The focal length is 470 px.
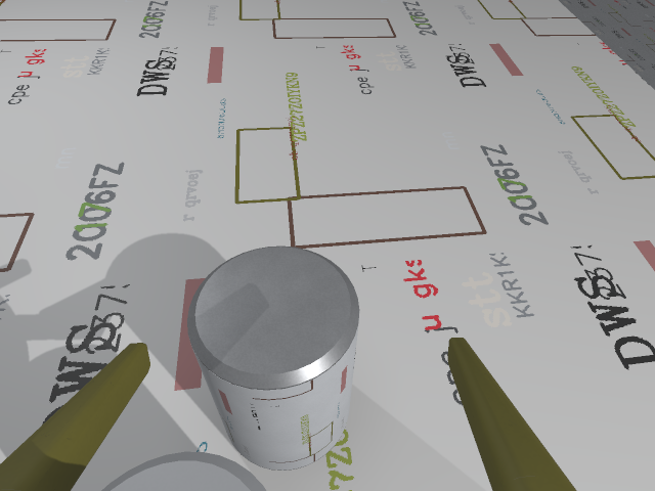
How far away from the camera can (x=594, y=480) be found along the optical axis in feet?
0.842

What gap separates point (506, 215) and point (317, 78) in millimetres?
280

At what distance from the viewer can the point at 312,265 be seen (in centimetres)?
21.9

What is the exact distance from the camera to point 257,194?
41.4cm

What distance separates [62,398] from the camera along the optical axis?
292mm

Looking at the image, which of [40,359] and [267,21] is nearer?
[40,359]

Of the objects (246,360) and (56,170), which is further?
(56,170)

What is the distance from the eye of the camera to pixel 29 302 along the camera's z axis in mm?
338

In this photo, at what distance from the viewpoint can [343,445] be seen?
0.271 m

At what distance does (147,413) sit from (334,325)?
0.154m

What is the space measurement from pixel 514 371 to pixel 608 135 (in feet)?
1.069

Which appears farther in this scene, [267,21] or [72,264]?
[267,21]

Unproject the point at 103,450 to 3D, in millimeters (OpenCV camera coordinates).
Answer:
(-124, 115, 271)

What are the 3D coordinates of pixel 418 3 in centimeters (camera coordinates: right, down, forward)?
(13.9, -36.8, 70.5)

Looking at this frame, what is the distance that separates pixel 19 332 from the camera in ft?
1.056

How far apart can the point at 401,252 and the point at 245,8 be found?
0.487 meters

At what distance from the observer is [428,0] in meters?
0.715
